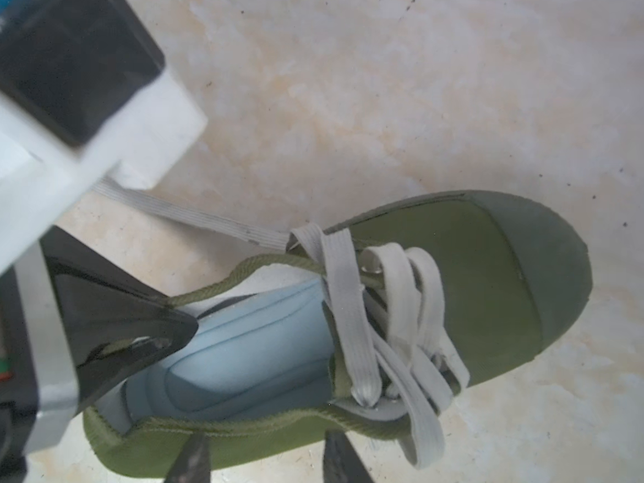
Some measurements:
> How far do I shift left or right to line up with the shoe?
Right: 4.7 cm.
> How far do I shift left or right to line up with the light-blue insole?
Left: 1.9 cm.
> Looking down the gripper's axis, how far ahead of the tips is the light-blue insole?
About 8.6 cm.
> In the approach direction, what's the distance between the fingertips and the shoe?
About 4.8 cm.
